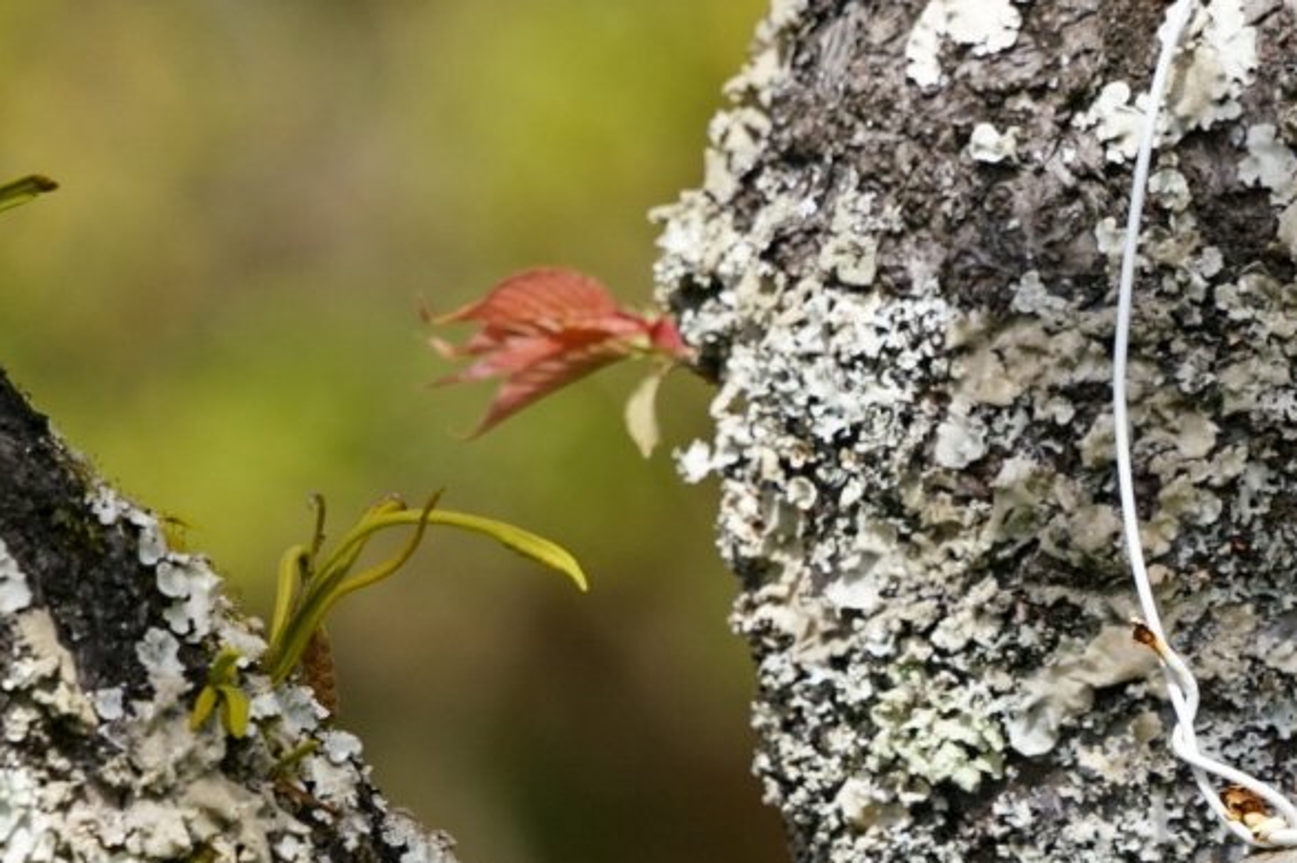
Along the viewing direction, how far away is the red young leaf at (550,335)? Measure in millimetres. Somewhere near 552mm.
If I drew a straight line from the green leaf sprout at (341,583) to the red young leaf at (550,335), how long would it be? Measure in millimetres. About 135mm, straight-line.
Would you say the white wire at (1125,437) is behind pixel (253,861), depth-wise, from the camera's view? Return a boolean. True
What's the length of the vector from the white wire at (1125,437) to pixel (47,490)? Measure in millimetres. I'd say 148mm.
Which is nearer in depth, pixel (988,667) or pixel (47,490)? I'd say pixel (47,490).
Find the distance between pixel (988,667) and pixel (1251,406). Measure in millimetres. ~53mm
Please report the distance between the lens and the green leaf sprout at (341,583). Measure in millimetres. Estimated at 424mm.
